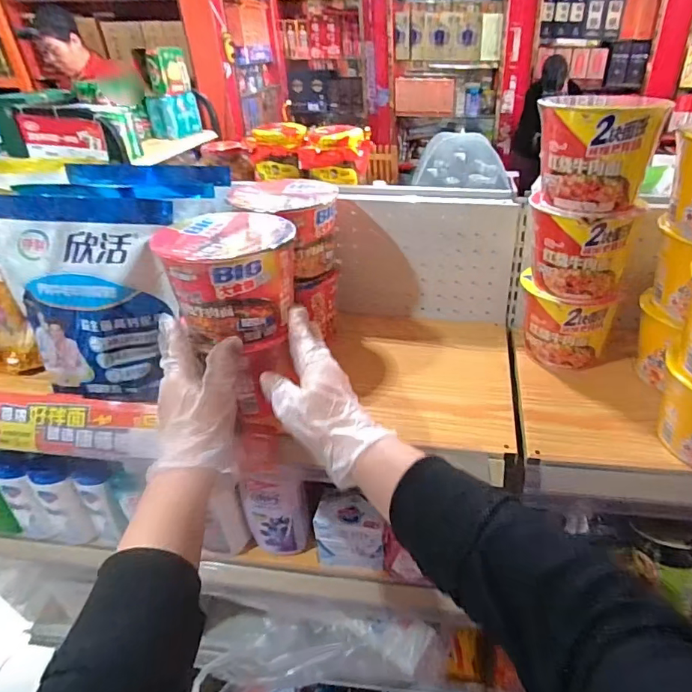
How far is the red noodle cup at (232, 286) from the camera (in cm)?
54.7
